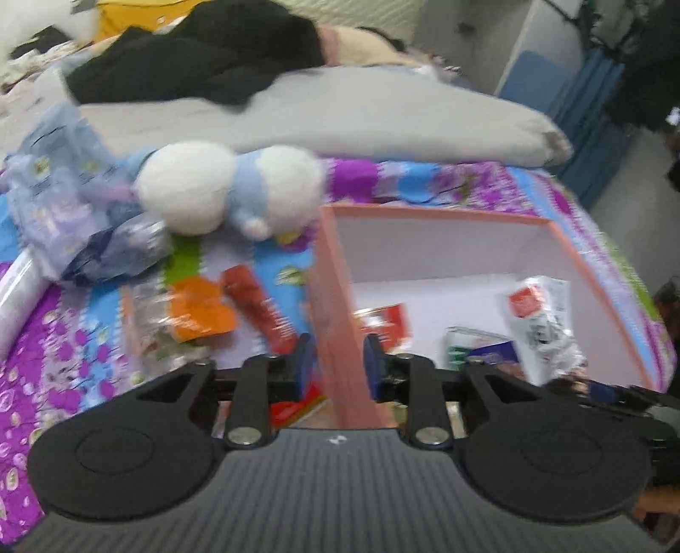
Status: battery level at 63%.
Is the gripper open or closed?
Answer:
It is open.
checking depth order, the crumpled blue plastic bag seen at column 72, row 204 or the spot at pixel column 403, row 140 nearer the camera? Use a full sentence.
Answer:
Between the crumpled blue plastic bag seen at column 72, row 204 and the spot at pixel column 403, row 140, the one more in the foreground is the crumpled blue plastic bag seen at column 72, row 204.
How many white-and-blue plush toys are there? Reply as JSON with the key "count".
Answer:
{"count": 1}
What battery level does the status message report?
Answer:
The status message reports a battery level of 63%.
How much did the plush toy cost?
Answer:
I can't tell the plush toy's price from the photo.
